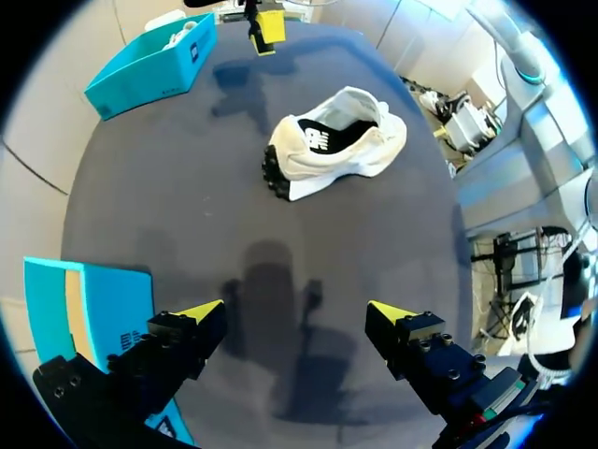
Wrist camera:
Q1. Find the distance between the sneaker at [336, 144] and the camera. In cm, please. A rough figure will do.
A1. 28

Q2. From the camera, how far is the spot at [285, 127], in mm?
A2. 210

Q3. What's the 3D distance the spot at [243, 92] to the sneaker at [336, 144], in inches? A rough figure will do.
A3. 10

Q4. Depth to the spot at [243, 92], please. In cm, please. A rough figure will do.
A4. 35

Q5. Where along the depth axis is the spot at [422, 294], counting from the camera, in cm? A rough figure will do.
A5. 29

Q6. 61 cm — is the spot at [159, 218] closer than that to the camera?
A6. Yes

